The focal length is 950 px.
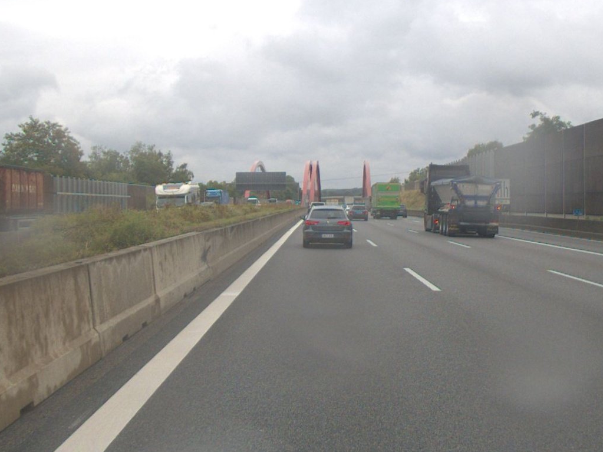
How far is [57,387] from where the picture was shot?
24.7 ft

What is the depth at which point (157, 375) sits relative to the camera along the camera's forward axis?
860 cm

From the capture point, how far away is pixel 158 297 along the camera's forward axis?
41.5 ft

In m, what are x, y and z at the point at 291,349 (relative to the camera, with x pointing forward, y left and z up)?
(10.16, 0.11, -1.25)

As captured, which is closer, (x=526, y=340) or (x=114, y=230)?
(x=526, y=340)

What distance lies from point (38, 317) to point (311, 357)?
3.11 metres

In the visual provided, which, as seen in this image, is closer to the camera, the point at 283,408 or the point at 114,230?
the point at 283,408

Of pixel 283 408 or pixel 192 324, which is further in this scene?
pixel 192 324

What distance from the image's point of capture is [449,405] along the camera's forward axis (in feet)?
24.5

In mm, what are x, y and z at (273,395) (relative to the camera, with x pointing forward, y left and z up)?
(7824, 228, -1313)

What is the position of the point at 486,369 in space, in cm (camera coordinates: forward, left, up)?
(896, -175, -129)

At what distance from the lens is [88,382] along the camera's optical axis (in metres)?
8.24

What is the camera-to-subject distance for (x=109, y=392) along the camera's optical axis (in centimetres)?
771

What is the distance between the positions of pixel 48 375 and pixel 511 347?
5.22 metres

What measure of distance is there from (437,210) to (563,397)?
48.5m

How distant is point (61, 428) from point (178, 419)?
801 millimetres

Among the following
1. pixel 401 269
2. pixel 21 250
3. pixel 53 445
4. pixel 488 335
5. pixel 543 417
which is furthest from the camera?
pixel 401 269

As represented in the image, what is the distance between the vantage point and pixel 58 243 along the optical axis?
67.8 feet

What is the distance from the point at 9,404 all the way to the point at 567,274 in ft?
56.3

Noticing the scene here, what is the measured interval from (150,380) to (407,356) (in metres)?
2.73

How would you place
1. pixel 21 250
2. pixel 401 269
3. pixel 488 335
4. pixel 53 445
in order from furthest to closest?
pixel 401 269 > pixel 21 250 > pixel 488 335 > pixel 53 445

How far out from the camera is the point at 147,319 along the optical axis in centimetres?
1157

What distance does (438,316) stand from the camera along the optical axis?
519 inches
